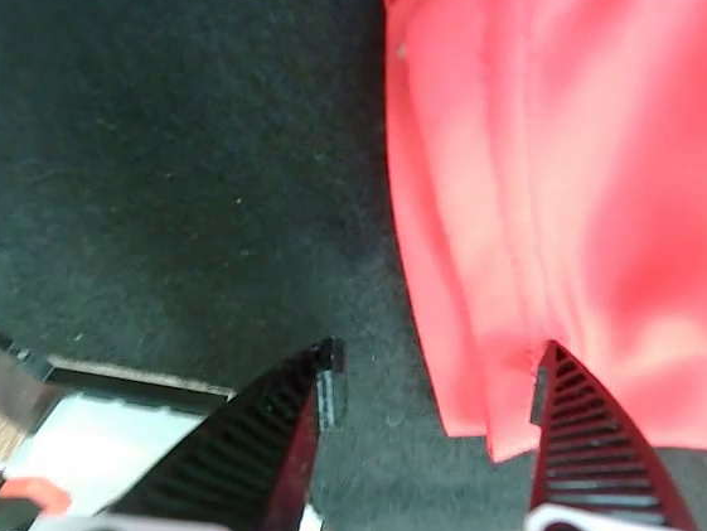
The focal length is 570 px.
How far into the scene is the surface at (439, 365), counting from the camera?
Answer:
0.143 metres
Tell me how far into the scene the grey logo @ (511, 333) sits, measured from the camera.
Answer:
no grey logo in this image
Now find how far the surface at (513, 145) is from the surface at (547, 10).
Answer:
0.023 metres
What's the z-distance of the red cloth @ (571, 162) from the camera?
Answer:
0.106 metres
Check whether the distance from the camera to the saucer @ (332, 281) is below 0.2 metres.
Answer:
saucer not found
